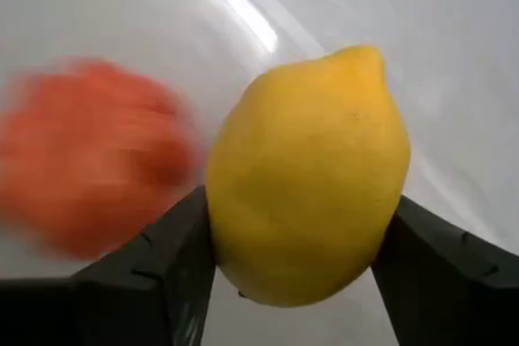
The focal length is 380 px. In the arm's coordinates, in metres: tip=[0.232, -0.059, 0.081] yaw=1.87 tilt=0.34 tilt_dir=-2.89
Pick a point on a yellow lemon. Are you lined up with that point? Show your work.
Yellow lemon: pixel (308, 177)
Going straight down, the gripper lands at: (287, 200)
Offset right in the image ≈ 0.001 m
Offset up in the image ≈ 0.010 m
Image right, in the arm's axes = (cos(yaw), sin(yaw)) = (cos(1.87), sin(1.87)) = (-0.295, 0.956)
Image up, in the arm's axes = (-sin(yaw), cos(yaw)) = (-0.956, -0.295)
Move = offset right * image right + offset up * image up = 0.001 * (-0.295, 0.956) + 0.010 * (-0.956, -0.295) = (-0.010, -0.002) m
Goal = tip + move = (0.232, -0.059) + (-0.010, -0.002) = (0.222, -0.061) m
Distance to move = sqrt((-0.010)^2 + (-0.002)^2) = 0.010 m
Lined up (within 0.02 m)? 0.010 < 0.02, so yes
